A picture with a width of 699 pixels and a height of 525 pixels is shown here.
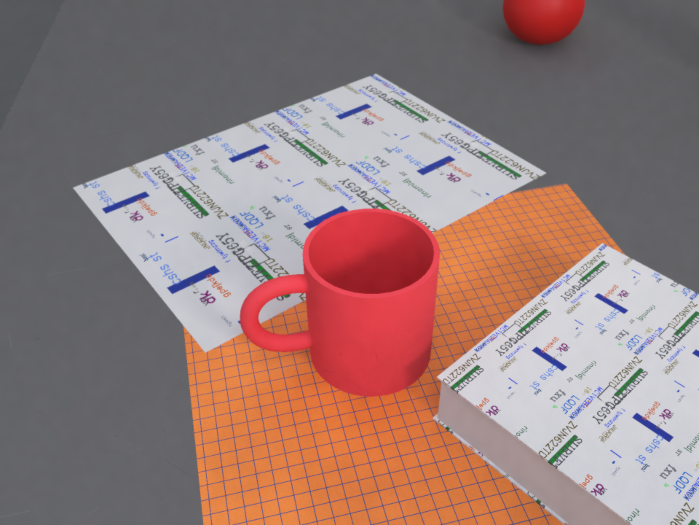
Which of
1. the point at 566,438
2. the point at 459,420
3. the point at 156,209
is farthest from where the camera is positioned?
the point at 156,209

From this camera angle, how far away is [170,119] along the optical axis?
0.620 meters

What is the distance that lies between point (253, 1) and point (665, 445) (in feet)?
2.197

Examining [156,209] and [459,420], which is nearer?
[459,420]

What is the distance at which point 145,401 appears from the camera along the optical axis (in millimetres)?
393

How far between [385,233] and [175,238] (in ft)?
0.561

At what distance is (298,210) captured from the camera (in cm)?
51.9

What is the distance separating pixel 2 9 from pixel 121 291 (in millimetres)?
3140

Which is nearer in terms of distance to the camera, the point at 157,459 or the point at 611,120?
the point at 157,459

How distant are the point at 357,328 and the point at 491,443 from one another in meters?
0.087

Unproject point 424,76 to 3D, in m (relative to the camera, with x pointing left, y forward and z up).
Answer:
(-0.070, 0.671, 0.175)

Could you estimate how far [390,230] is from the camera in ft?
1.308

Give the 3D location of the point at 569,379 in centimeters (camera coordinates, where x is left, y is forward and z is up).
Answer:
(-10.9, 35.5, -5.8)

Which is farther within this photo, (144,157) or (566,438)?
(144,157)

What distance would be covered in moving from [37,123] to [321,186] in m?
0.268

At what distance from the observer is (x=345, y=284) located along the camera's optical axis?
0.425m

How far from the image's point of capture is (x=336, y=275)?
1.365ft

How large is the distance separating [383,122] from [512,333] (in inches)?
11.24

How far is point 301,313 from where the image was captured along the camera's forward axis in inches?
17.38

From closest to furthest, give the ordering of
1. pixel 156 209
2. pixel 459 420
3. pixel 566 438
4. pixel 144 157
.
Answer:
pixel 566 438 < pixel 459 420 < pixel 156 209 < pixel 144 157

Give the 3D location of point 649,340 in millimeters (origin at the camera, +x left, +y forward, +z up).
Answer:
(-158, 374, -41)

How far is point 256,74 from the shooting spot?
68.0 centimetres

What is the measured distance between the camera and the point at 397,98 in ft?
2.098
